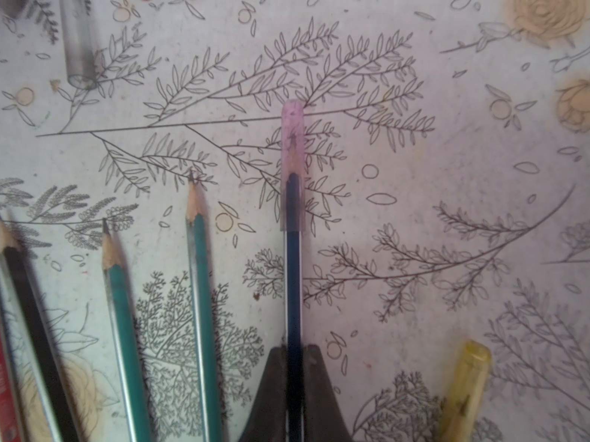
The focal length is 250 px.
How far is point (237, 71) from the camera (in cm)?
10.8
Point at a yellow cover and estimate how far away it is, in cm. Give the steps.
Location: (463, 393)
Edges: (447, 393), (481, 403)
Size in the image = √((481 - 447)² + (403 - 393)²) = 35 px
Actual size ≈ 1.2 cm
Depth = focal length · actual size / size in the image = 250 · 1.2 / 35 = 8.6 cm
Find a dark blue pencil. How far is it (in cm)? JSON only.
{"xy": [293, 280], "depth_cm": 9.8}
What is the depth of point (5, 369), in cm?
10.4
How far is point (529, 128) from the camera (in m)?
0.099
